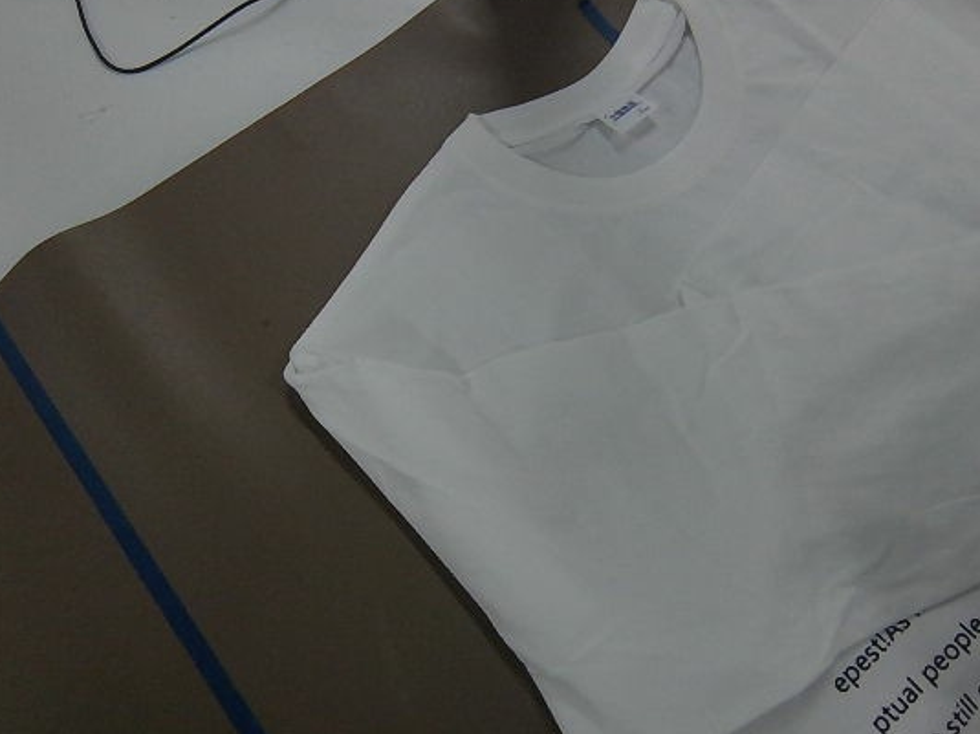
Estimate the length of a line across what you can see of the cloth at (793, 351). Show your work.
True size: about 34.8 cm
Edges: (587, 77), (970, 586)
Size in pixels = sqrt((970 - 587)^2 + (586 - 77)^2) = 637 px
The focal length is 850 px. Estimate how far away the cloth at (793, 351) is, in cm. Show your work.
Depth = focal length * true size / size in pixels = 850 * 34.8 / 637 = 46.4 cm
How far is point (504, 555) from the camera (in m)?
0.42
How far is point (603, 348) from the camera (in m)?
0.46
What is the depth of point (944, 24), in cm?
52.8
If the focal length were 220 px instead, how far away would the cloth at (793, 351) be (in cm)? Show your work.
Depth = focal length * true size / size in pixels = 220 * 34.8 / 637 = 12.0 cm
